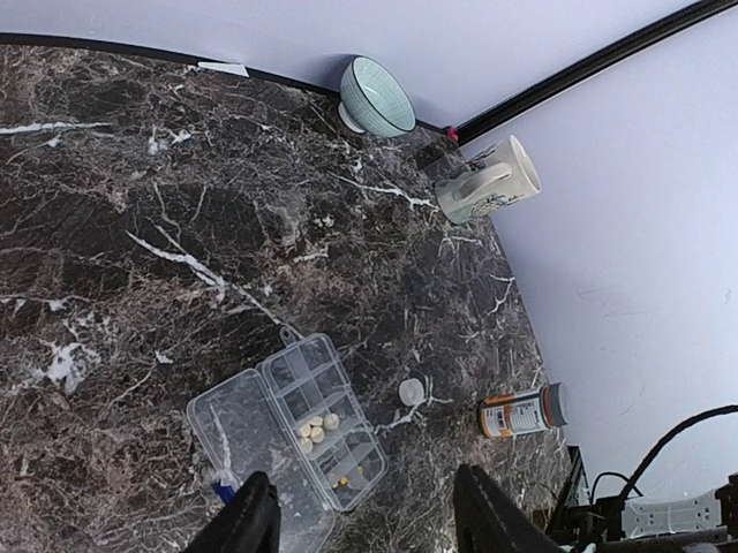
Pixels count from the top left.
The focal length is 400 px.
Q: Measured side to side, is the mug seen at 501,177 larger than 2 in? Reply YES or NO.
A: YES.
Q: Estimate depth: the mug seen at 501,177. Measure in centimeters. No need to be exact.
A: 47 cm.
